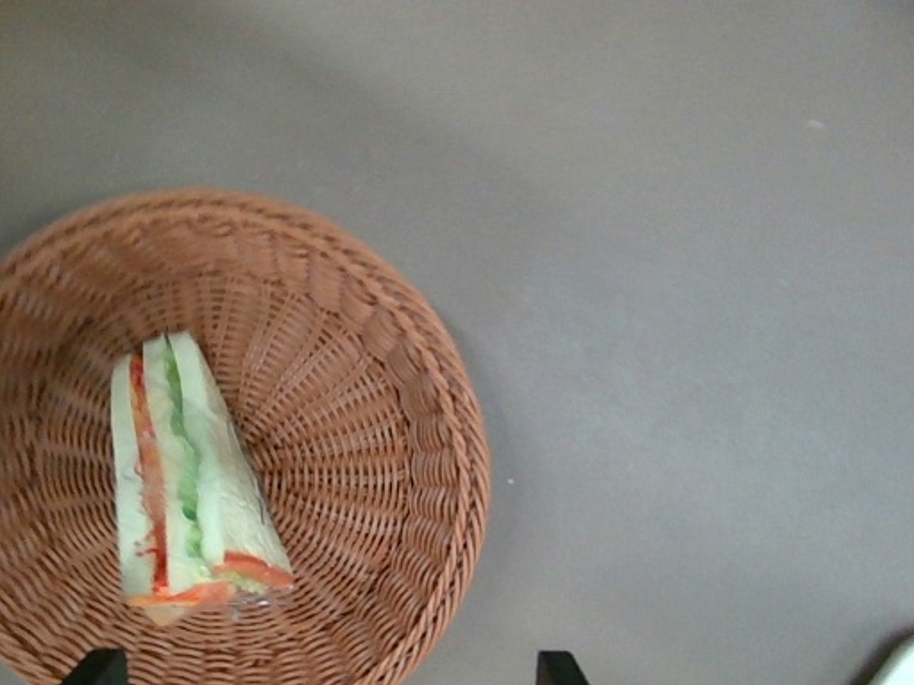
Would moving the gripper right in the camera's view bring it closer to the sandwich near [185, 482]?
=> No.
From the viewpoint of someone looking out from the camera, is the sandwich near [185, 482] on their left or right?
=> Left.
